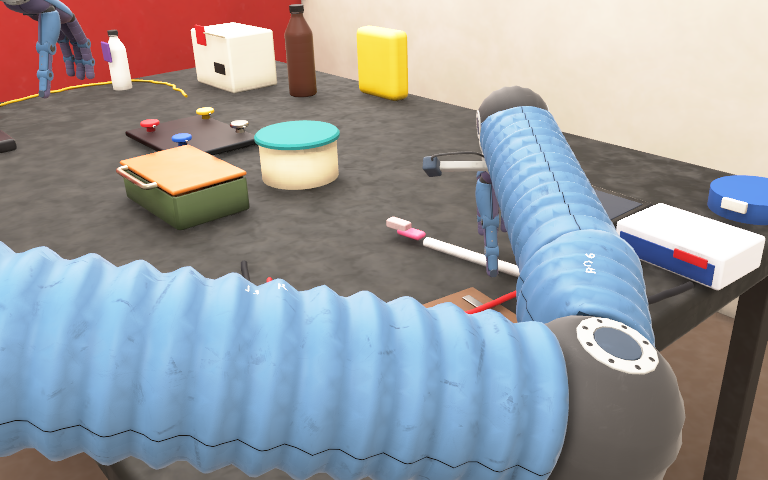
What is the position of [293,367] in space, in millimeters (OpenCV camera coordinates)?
(-45, 64, 368)

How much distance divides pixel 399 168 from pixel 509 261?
1.474ft

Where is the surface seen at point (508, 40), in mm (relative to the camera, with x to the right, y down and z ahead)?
(442, -708, 2606)

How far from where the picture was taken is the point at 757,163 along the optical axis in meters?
2.060

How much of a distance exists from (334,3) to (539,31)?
45.65 inches

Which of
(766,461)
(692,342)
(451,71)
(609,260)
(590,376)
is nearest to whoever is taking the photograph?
(590,376)

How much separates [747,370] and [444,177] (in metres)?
0.681

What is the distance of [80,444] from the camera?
36.5 cm

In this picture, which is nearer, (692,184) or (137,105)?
(692,184)

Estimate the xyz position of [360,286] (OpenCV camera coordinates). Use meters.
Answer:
(-0.033, 0.065, 1.033)

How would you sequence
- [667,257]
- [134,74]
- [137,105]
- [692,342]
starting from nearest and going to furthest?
[667,257], [137,105], [692,342], [134,74]

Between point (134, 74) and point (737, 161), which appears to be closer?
point (737, 161)

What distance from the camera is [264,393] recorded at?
35.9 centimetres

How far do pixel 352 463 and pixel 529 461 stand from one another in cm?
9.6

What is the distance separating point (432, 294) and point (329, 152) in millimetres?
483

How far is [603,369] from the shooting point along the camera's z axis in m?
0.405

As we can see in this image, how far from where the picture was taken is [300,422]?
1.208 ft

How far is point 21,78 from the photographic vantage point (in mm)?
2800

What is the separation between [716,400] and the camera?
1.909 meters

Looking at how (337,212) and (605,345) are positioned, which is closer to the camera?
(605,345)

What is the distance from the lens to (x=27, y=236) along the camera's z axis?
48.29 inches

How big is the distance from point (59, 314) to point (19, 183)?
4.147 ft

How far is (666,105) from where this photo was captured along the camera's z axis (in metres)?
2.218
